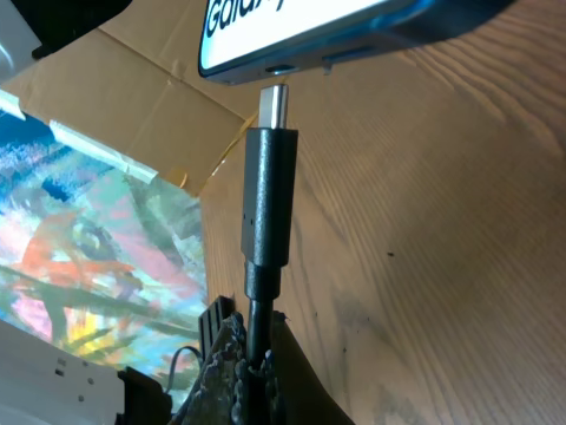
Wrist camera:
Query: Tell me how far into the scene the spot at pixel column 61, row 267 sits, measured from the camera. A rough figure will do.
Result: ~92 centimetres
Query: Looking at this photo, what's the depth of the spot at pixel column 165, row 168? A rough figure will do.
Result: ~81 centimetres
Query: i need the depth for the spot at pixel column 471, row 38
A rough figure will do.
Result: ~41 centimetres
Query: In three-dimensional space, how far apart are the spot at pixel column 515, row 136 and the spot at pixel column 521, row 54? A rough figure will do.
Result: ~9 centimetres
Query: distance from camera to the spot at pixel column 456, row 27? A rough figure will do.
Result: ~4 centimetres
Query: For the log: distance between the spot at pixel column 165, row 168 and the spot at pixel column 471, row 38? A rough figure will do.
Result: ~60 centimetres
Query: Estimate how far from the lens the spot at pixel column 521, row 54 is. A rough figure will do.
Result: ~36 centimetres
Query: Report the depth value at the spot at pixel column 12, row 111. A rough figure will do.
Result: ~67 centimetres
